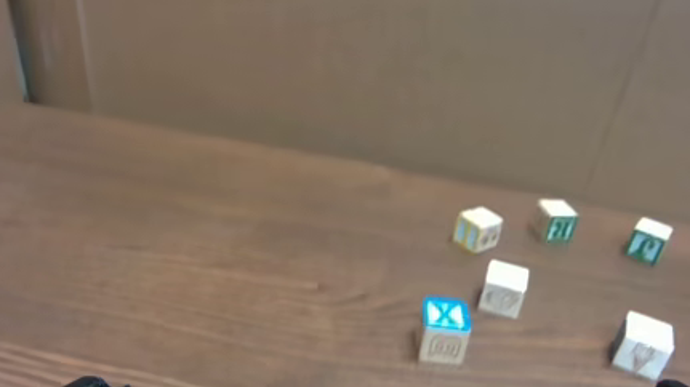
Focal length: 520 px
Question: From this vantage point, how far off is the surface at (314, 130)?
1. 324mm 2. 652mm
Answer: 2

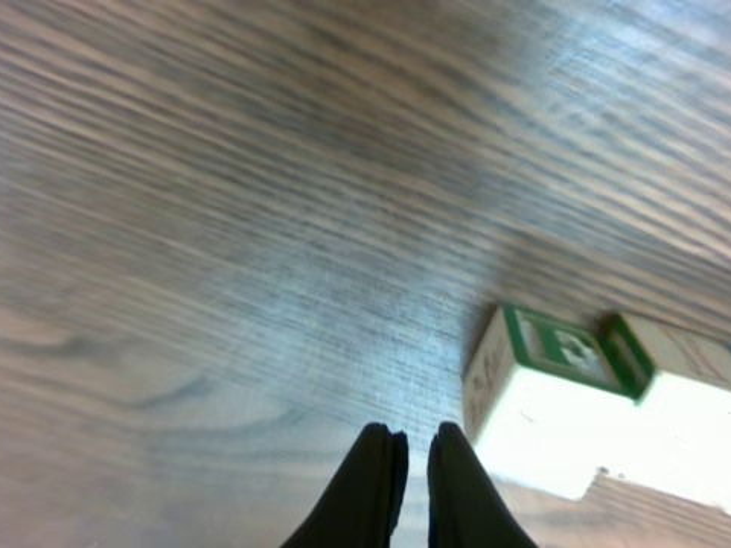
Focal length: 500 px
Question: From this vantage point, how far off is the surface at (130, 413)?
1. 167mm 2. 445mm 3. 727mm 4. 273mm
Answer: 1

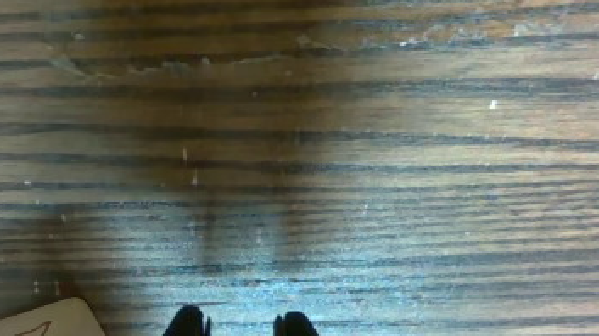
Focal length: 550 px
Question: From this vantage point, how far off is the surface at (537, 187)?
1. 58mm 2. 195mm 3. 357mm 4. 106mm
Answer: 4

